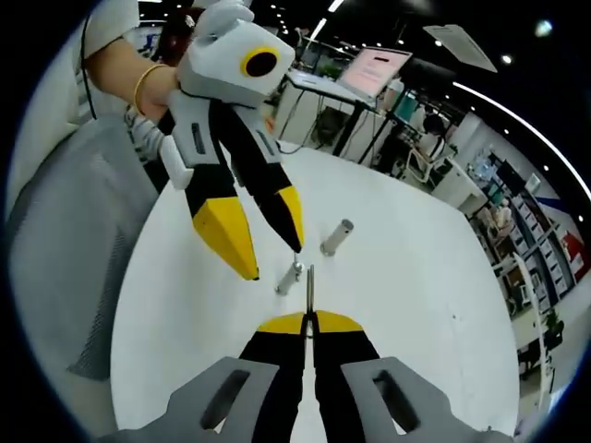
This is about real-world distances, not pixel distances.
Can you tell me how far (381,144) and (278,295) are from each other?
83.61 inches

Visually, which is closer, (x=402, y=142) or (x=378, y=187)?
(x=378, y=187)

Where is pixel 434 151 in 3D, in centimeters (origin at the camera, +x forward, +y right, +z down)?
(166.1, 139.8, -79.4)

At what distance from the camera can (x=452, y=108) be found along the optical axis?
12.457ft

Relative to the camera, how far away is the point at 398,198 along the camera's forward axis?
525mm

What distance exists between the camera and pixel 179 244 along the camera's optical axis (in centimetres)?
21.6

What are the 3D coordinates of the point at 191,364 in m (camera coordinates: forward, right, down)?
(0.136, -0.115, 0.141)

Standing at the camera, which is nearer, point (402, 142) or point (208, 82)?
point (208, 82)

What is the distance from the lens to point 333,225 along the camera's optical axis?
34.5cm

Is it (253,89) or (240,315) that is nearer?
(253,89)

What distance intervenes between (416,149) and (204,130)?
7.500 ft

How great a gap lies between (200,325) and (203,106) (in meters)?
0.204

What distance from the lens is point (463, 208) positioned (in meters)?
2.803

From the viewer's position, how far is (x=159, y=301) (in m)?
0.162

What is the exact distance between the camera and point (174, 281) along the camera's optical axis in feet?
0.606

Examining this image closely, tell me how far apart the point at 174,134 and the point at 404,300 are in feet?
1.216

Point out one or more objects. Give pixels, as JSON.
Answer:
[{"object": "cotter pin", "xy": [309, 284]}]

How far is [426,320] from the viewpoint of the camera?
276mm
